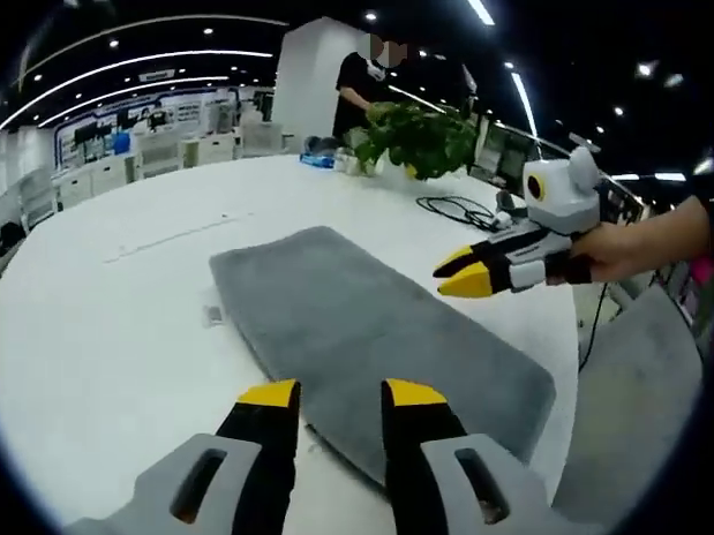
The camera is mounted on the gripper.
Prompt: distance camera the grey towel near (370, 337)
In centimeters, please. Leave out the unit.
Response: 21.8

Prompt: What distance is there between the surface at (497, 352) and the surface at (450, 213)? In centimeters, please. Leave out the unit.
Response: 46.9

Prompt: Is the surface at (419, 295) at less than 20cm from the camera?
Response: no

Prompt: the depth at the surface at (517, 246)? In centimeters, please. Leave out the unit.
Response: 21.7

